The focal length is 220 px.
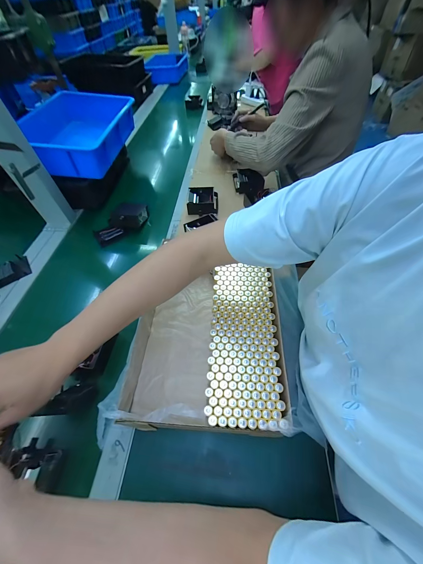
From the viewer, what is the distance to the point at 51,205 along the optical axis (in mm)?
640

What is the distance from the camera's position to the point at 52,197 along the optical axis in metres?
0.622

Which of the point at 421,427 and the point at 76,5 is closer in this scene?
the point at 421,427

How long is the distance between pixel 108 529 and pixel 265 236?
35.1 centimetres

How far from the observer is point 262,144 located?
23.85 inches

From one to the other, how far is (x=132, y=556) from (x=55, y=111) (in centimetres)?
114.6

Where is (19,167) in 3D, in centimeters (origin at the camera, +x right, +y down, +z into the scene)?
(-47.2, -28.3, 55.2)

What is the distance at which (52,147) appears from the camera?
57.2 cm

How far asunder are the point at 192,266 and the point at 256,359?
0.185 meters

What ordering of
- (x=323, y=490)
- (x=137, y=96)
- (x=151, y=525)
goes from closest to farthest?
(x=151, y=525), (x=323, y=490), (x=137, y=96)

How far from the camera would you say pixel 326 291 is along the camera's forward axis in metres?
0.270

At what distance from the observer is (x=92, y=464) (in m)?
0.405

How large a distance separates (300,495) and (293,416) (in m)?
0.097

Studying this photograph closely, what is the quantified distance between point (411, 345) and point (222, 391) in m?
0.248

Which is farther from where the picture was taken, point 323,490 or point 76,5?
point 76,5

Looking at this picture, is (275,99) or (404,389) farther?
(275,99)

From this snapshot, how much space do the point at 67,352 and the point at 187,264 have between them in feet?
0.657

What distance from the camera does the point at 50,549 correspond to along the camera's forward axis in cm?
19.5

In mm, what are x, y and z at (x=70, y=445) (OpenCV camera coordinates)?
(-249, 288, 397)

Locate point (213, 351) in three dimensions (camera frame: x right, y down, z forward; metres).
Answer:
(0.004, 0.119, 0.381)

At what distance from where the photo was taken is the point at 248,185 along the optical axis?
0.708 metres

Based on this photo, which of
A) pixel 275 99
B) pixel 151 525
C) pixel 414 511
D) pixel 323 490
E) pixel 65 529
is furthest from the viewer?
pixel 275 99

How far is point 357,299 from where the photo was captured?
0.757 ft
